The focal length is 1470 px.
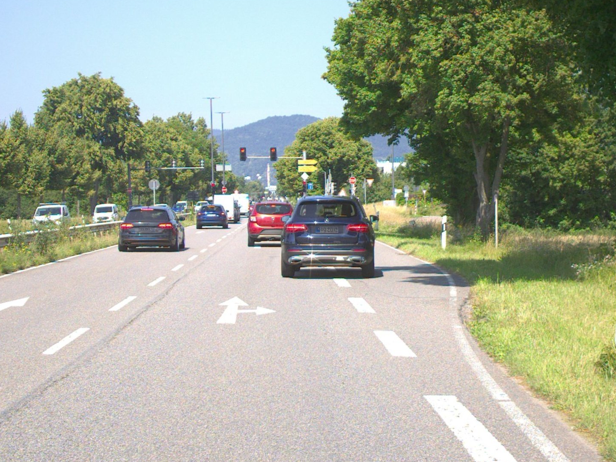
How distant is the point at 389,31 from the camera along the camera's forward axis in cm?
4388

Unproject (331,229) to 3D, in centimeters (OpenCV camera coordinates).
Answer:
(46, -3, 2816)

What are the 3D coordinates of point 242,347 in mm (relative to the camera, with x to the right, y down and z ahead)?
(-699, 1227, 15540)

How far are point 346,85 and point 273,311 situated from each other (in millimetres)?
46953

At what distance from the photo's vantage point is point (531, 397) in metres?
11.6

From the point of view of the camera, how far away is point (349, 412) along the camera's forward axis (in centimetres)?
1070

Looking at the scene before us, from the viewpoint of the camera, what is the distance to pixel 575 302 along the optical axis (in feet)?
68.3

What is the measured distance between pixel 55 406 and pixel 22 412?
438 millimetres

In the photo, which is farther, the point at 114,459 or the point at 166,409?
the point at 166,409

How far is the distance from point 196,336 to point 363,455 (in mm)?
7913

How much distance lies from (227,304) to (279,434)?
1250 centimetres

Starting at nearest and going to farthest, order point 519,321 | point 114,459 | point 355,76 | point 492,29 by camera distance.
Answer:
point 114,459 < point 519,321 < point 492,29 < point 355,76

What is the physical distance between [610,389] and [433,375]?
2052 mm

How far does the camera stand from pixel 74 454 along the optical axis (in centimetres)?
891

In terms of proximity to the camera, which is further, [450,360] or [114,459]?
[450,360]

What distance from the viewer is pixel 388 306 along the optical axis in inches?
852

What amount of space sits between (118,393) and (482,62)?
30.8 metres

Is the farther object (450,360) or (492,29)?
(492,29)

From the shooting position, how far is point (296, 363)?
14.1 m

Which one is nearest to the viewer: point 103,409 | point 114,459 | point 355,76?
point 114,459

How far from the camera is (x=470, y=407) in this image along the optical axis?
10989 mm

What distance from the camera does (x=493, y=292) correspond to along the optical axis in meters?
24.6

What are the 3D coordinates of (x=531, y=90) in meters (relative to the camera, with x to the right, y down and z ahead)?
(6.40, -3.99, 42.06)
